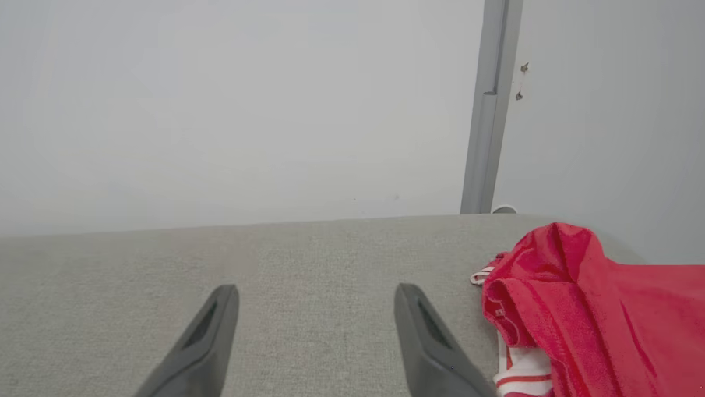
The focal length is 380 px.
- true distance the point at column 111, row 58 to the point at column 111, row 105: 6.6 centimetres
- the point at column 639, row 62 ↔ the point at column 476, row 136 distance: 26.1 centimetres
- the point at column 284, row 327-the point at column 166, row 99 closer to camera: the point at column 284, row 327
